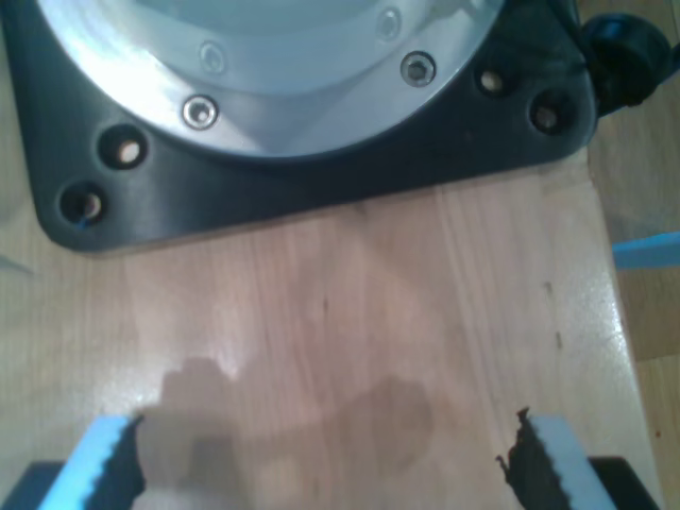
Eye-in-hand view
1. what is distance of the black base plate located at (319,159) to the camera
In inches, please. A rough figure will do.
6 inches
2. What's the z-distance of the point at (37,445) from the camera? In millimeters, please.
168 millimeters
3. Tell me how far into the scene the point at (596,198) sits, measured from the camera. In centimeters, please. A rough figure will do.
17 centimeters
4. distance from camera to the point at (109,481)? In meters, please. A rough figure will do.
0.11 meters
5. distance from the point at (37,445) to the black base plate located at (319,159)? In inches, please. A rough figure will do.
4 inches
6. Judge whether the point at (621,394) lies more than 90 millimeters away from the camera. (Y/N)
Y
